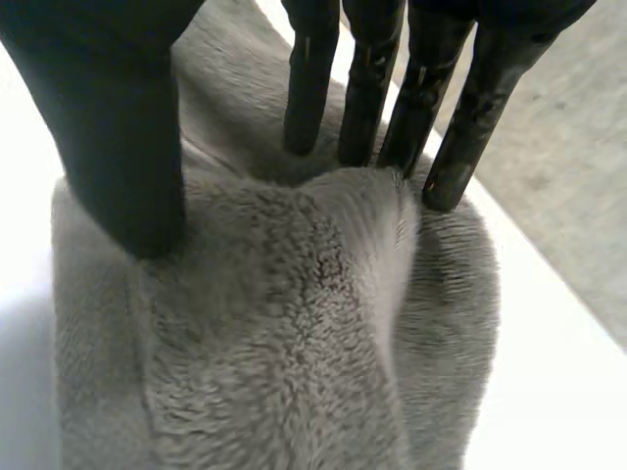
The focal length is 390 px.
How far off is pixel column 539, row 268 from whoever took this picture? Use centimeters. 59.8 centimeters.
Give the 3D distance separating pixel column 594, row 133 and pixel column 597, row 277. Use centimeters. 22.8 centimeters.
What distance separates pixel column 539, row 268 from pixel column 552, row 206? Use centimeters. 11.6 centimeters.
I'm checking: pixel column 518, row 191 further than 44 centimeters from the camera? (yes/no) Yes.
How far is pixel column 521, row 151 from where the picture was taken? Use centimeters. 65.0 centimeters.
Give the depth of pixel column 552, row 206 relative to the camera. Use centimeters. 63.6 centimeters.
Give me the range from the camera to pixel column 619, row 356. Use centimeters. 56.7 centimeters.
